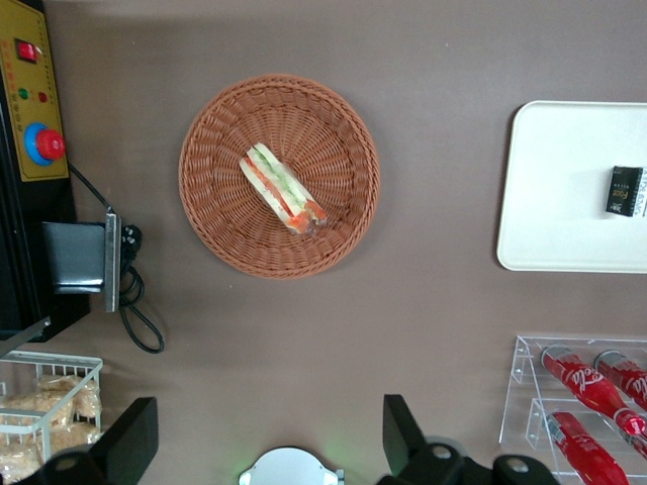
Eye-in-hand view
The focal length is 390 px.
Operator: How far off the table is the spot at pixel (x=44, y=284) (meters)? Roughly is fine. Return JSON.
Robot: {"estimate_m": 0.12}
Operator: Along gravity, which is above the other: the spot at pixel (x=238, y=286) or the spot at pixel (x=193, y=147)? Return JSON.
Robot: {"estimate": "spot at pixel (x=193, y=147)"}
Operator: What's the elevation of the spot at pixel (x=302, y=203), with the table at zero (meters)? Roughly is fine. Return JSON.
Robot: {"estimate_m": 0.10}
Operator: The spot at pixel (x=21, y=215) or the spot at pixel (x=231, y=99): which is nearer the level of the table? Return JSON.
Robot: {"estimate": "spot at pixel (x=231, y=99)"}
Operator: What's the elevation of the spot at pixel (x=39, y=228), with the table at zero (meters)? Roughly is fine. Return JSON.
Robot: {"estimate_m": 0.12}
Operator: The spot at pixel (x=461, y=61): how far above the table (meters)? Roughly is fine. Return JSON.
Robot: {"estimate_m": 0.00}
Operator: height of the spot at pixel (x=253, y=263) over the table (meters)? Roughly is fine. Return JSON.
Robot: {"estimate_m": 0.04}
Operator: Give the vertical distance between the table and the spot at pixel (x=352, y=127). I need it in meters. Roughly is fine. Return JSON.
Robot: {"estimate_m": 0.04}
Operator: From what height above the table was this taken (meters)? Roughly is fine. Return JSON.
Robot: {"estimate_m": 0.63}
